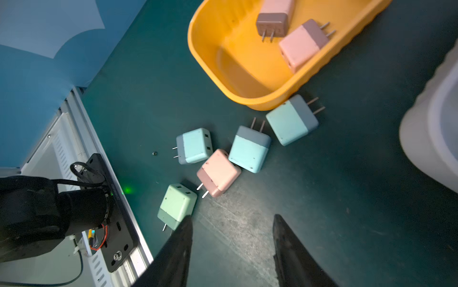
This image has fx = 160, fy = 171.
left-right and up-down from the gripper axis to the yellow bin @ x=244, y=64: right 1.7 cm / up 7.1 cm
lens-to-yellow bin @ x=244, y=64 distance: 24.5 cm
